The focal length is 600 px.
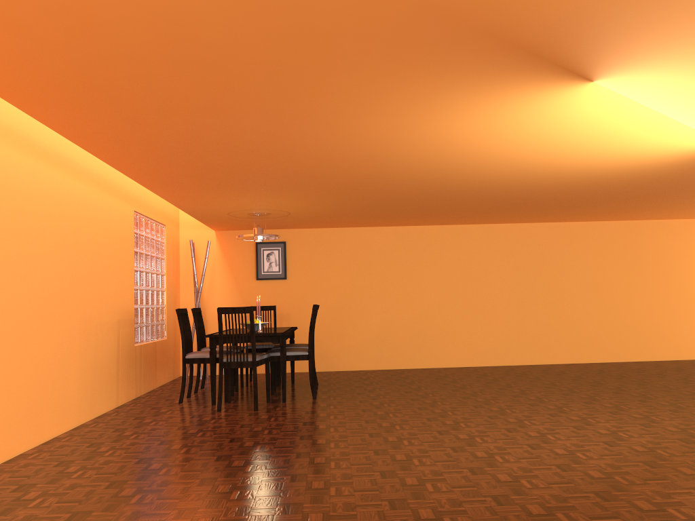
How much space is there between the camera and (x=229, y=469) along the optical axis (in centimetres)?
299

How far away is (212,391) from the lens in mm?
4949

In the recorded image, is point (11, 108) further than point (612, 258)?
No

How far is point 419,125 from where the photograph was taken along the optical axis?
3126mm

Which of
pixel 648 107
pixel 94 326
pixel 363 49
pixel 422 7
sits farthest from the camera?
pixel 94 326

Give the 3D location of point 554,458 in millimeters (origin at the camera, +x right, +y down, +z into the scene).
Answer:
(1032, 992, 3007)

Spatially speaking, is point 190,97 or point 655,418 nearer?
point 190,97

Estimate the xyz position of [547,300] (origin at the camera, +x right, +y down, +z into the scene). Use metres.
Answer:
(2.42, 0.49, 7.28)

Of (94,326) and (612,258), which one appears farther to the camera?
(612,258)

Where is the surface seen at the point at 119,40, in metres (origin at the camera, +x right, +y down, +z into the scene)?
(-0.77, -0.74, 2.03)

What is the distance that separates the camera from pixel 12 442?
11.0 feet

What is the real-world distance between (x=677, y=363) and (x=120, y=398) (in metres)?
6.03

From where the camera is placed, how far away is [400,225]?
23.7 feet

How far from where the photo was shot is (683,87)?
8.74 feet

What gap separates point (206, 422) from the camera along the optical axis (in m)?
4.19

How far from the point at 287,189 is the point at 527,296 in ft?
12.4

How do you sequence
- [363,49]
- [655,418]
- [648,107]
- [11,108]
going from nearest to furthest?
[363,49], [648,107], [11,108], [655,418]

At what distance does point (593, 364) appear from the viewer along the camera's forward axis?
7065 mm

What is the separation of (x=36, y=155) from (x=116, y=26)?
2.14 metres

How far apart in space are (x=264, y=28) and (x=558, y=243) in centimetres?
609

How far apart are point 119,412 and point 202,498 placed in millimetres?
2498

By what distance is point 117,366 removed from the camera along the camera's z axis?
502 cm

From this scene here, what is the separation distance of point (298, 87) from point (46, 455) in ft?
8.21
